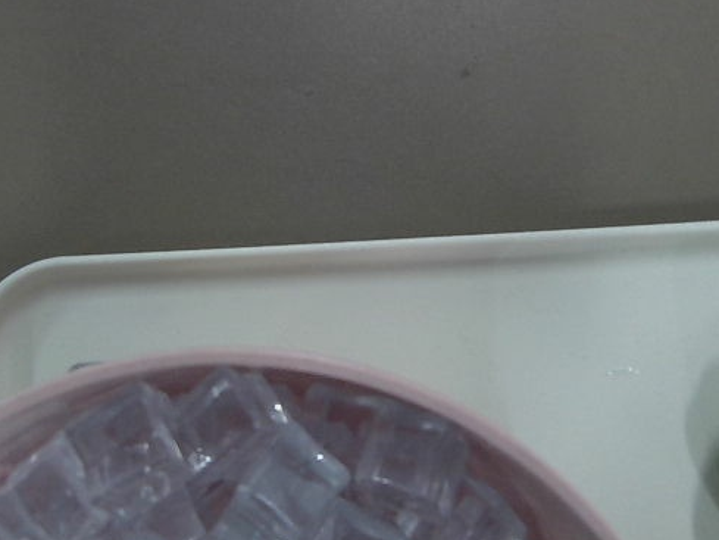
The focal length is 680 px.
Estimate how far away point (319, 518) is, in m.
0.162
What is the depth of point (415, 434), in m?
0.167
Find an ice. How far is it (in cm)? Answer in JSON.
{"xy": [413, 455], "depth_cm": 16.5}
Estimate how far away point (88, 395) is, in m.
0.164
